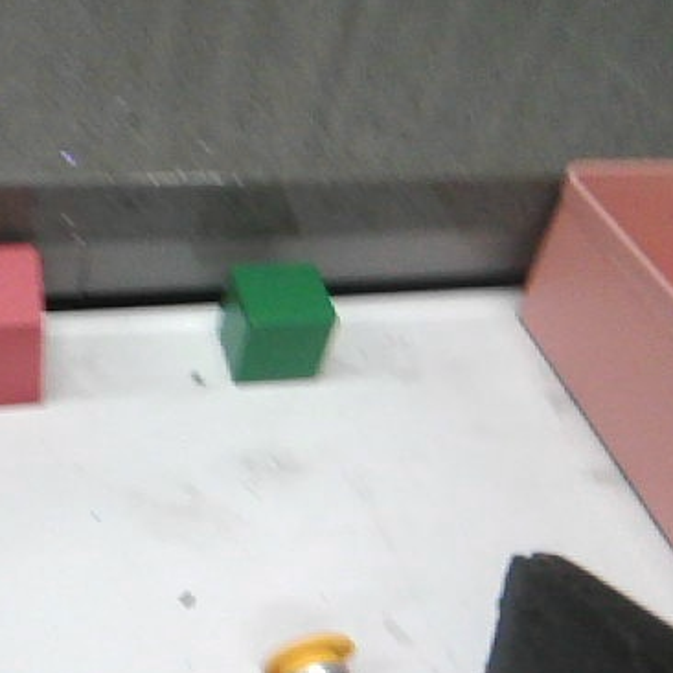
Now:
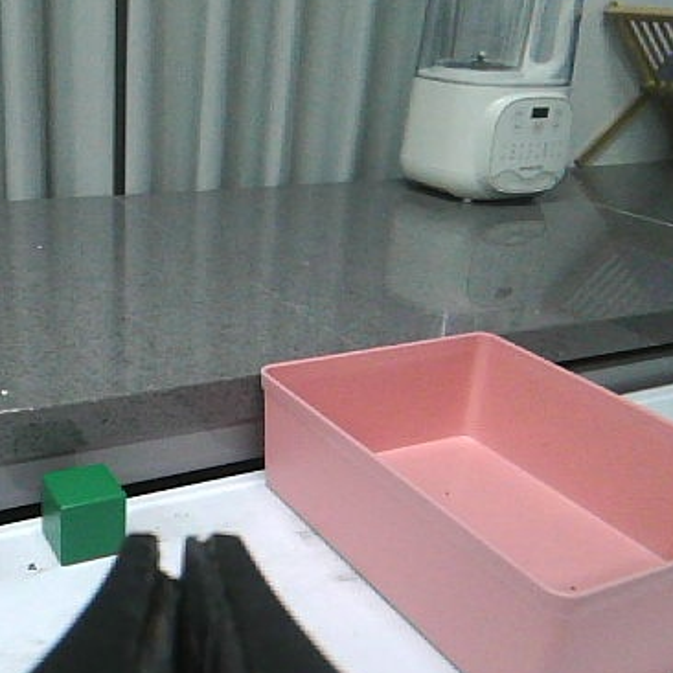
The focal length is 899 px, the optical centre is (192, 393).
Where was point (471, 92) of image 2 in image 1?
out of view
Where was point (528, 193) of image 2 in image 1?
out of view
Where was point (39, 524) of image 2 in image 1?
[214, 319]
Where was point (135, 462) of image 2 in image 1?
[351, 258]
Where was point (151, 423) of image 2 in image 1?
[386, 211]
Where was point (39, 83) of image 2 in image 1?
out of view
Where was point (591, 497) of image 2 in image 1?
out of view
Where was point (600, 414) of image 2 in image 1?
out of view
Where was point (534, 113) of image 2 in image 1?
out of view
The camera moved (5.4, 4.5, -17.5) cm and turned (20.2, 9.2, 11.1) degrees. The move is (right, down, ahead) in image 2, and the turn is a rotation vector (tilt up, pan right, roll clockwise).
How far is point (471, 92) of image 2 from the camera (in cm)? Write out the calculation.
Match in image 1: out of view, so can't triangulate
Depth by eye ~ 126.0 cm
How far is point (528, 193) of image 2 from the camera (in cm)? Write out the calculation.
Match in image 1: out of view, so can't triangulate
Depth by eye ~ 133.8 cm
